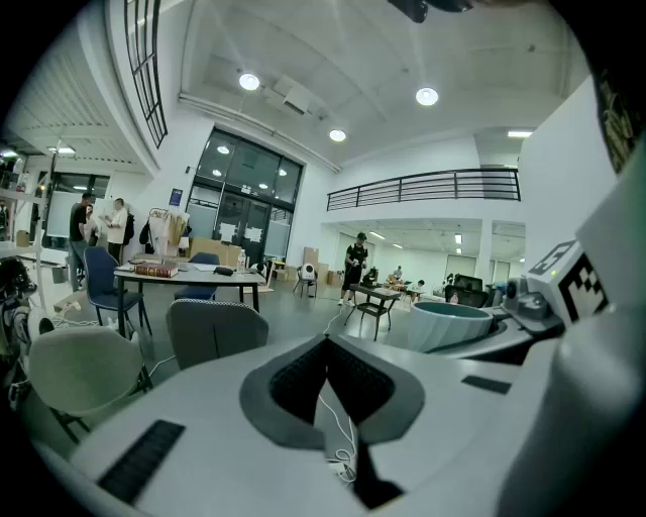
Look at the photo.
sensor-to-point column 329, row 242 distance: 6.61m
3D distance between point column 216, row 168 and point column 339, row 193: 4.41m
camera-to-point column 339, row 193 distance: 5.77m
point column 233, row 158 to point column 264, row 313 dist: 4.82m
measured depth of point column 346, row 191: 5.49m
